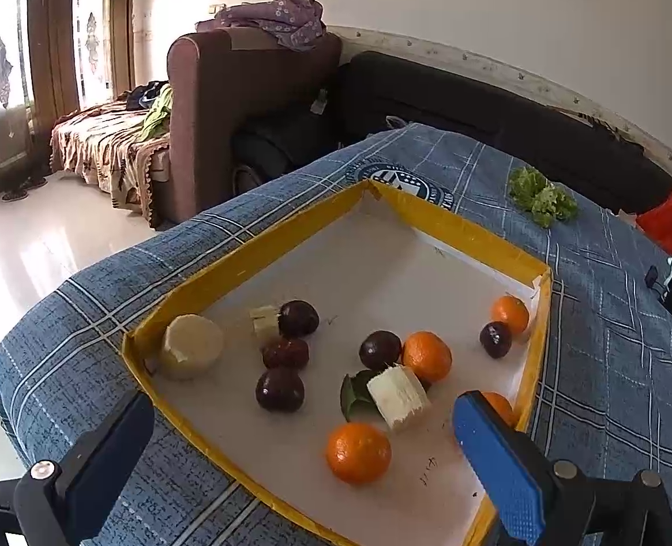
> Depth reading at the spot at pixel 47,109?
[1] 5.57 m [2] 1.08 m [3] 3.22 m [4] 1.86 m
[4] 1.86 m
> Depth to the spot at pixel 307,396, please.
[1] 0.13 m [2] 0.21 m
[2] 0.21 m
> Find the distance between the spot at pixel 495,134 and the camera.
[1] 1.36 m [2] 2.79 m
[1] 1.36 m
